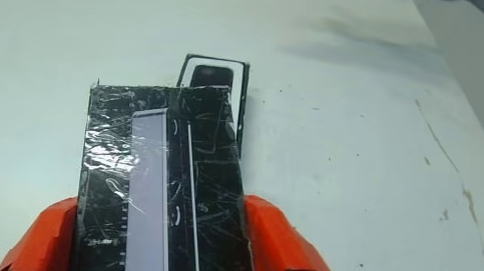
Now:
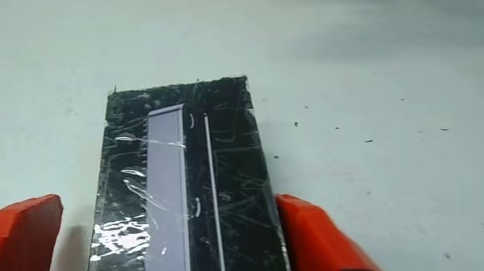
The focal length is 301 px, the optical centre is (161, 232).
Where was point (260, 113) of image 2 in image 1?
[265, 95]
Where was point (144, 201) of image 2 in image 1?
moved
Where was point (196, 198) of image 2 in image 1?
moved
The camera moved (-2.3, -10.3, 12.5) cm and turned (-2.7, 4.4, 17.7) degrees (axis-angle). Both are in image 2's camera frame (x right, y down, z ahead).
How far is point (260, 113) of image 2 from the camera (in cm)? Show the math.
In image 1: (265, 95)
Lens distortion: small
With the camera's turn undone = (265, 95) rotated by (2.7, -4.4, -17.7) degrees = (194, 58)
Parallax in x = 194 - 260 = -66 px
Pixels from centre = 194 - 161 = 33 px
Depth = (focal length × move right - pixels from centre × move ahead) / parallax = (301 × (-2.3) - 33 × 12.5) / (-66) = (-692.3 - 412.5) / (-66) = -1104.8 / (-66) = 16.7 cm
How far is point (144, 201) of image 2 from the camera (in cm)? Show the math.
In image 1: it moved, so can't triangulate
Estimated depth ≈ 10.1 cm
